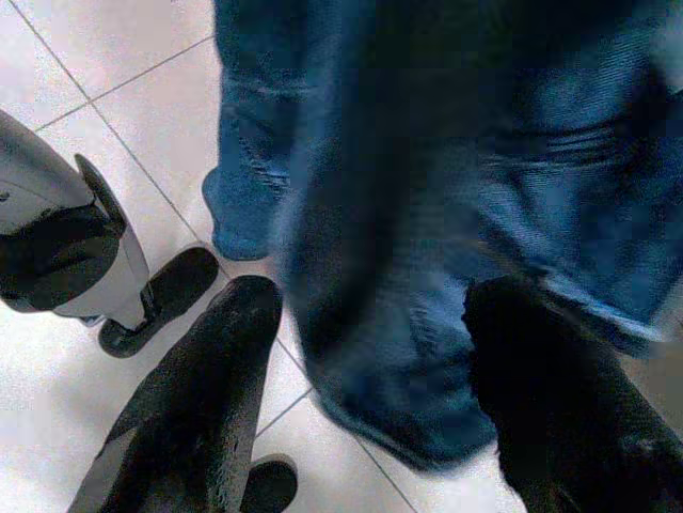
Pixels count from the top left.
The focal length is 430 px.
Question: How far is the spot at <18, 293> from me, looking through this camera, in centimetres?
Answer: The depth is 27.7 cm.

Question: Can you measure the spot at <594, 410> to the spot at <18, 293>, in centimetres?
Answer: ~33.0 cm

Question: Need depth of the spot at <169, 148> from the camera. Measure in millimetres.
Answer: Roughly 682 mm.

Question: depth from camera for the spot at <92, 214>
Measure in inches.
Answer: Close to 11.9 in.

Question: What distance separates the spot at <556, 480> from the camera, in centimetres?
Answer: Its depth is about 6.2 cm.

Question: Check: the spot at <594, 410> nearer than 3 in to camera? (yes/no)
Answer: yes

